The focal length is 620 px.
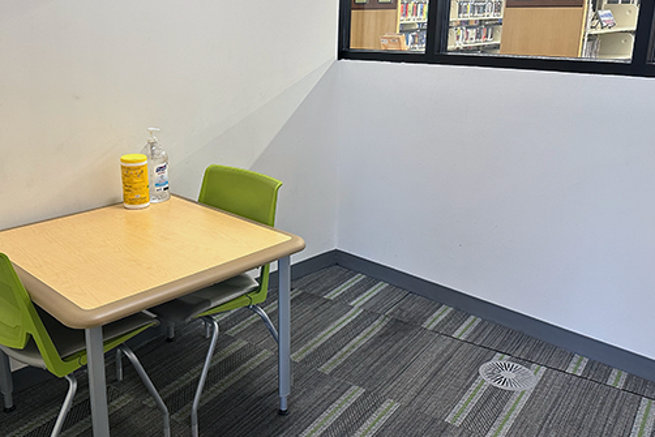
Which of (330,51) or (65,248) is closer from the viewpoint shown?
(65,248)

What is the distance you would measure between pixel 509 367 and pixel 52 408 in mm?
1887

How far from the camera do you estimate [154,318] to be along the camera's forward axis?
205 cm

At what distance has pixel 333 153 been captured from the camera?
3526 millimetres

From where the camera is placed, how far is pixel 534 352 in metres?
2.82

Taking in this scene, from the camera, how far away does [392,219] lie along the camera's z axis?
133 inches

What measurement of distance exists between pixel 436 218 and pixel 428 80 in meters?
0.70

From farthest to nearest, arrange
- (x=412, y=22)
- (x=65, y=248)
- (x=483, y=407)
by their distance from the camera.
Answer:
1. (x=412, y=22)
2. (x=483, y=407)
3. (x=65, y=248)

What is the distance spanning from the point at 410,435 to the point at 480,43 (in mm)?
1793

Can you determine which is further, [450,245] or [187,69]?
[450,245]

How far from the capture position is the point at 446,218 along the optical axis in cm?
315

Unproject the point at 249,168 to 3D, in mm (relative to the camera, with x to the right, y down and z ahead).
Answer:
(-393, -250, 3102)

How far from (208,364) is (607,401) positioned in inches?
62.2

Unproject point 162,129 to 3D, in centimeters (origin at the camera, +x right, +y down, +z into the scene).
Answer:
(-72, -39, 266)

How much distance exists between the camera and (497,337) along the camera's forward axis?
9.66 feet

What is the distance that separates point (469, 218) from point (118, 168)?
1.67 m

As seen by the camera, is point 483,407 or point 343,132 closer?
point 483,407

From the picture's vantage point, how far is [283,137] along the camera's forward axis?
323cm

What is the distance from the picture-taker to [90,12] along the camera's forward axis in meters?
2.31

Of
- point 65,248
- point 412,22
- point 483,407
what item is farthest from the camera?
point 412,22

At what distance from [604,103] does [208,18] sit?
1707 millimetres

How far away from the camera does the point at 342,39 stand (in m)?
3.39

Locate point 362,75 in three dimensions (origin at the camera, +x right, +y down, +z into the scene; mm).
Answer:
(184, -769, 3322)
